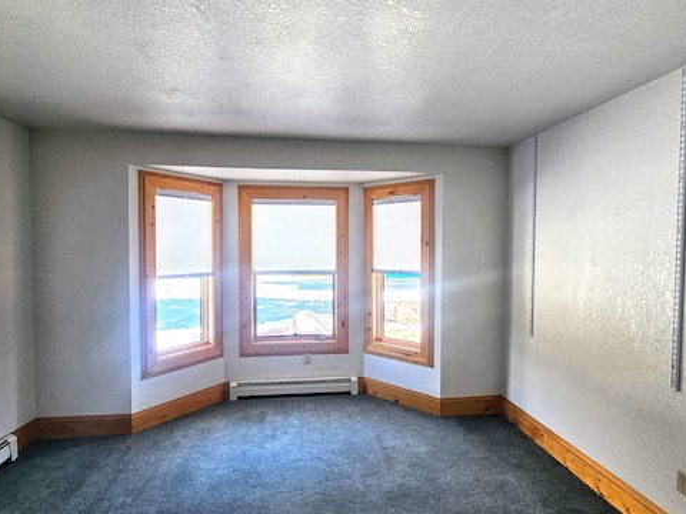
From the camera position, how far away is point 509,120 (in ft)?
9.87

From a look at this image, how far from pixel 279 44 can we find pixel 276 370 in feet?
10.8

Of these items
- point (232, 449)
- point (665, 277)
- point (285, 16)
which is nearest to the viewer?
point (285, 16)

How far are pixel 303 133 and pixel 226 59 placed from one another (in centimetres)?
142

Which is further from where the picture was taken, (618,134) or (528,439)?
(528,439)

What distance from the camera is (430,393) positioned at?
3.90 metres

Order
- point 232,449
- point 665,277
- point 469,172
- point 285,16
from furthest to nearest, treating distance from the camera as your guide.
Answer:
point 469,172 > point 232,449 > point 665,277 > point 285,16

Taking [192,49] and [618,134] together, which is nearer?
[192,49]

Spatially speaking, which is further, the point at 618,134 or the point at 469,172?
the point at 469,172

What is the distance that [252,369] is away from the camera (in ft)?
14.3

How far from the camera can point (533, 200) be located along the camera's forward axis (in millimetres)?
3425

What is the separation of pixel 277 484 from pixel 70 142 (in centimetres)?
303

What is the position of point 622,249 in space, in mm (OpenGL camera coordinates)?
(1664, 46, -2474)

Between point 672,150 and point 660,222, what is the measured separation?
37cm

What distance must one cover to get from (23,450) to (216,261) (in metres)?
2.08

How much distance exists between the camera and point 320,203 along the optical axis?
4402 mm

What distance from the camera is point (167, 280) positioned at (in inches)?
150

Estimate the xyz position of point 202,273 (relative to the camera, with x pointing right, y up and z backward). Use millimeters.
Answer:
(-1361, -160, -4070)

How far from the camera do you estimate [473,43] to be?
6.03ft

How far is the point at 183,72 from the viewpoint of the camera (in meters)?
2.20

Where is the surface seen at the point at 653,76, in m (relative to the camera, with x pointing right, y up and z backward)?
(1.63, 0.95, -2.18)

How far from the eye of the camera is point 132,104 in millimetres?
2728

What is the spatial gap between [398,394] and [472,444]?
0.98 m
